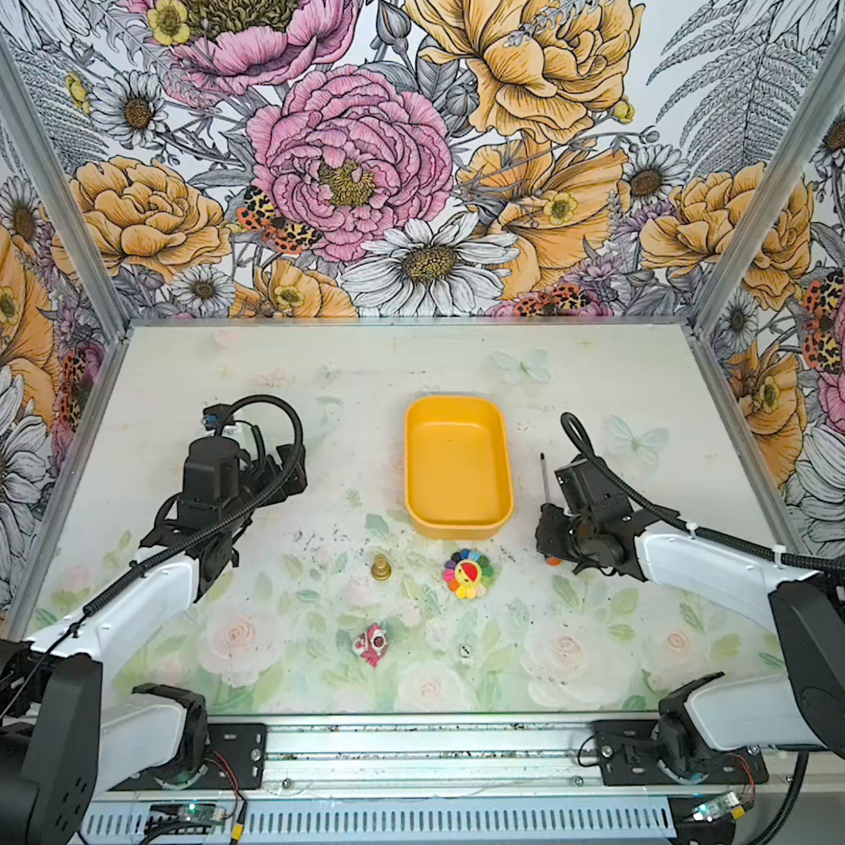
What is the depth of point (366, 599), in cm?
88.1
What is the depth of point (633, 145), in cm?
99.5
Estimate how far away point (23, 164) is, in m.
0.958
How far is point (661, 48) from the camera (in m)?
0.881
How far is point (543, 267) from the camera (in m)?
1.182
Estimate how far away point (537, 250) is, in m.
1.155
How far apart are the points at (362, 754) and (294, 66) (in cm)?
94.3
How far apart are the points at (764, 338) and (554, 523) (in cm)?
56.8
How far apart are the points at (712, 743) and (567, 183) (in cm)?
81.9
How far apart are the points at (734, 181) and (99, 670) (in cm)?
114.1
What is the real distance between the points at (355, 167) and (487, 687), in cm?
80.9
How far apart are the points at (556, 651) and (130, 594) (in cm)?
57.6
